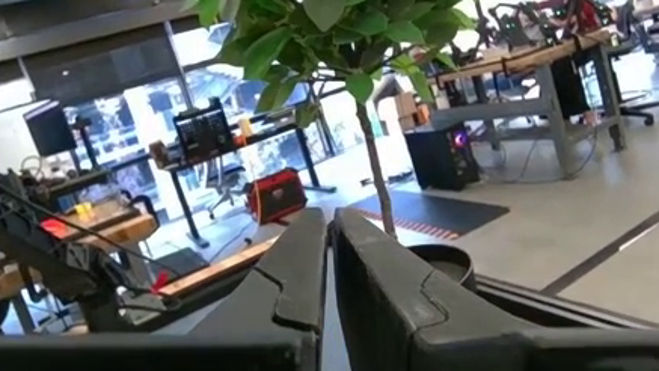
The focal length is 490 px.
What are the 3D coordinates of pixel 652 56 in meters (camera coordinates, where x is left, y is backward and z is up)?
(-2.965, -4.681, 1.194)

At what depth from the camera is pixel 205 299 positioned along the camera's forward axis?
76.8 cm

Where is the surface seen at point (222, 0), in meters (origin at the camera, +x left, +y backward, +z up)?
(0.077, -0.340, 0.132)

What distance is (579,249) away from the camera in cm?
240.8

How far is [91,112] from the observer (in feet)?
14.478

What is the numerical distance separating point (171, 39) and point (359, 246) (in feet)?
16.555

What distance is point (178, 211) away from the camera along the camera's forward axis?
15.017ft

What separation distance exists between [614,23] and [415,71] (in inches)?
156.41

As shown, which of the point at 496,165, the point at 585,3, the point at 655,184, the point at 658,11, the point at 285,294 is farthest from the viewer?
the point at 658,11

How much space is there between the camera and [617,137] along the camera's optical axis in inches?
141.36

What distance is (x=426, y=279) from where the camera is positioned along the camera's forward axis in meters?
0.074

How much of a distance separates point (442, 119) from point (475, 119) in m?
0.275

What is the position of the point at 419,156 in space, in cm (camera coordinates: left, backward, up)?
(-70.7, -397.0, 23.8)

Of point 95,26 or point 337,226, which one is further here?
point 95,26

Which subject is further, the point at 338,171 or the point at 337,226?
the point at 338,171

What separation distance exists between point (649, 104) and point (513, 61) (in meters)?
1.407

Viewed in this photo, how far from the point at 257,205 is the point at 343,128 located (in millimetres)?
1333

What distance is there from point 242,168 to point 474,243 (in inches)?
102.95

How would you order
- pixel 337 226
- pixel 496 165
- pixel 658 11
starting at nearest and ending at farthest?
pixel 337 226 < pixel 496 165 < pixel 658 11

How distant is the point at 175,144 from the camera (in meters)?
4.433

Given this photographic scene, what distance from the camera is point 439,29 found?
372 millimetres

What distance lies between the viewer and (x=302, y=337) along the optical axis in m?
0.058

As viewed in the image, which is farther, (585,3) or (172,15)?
(172,15)
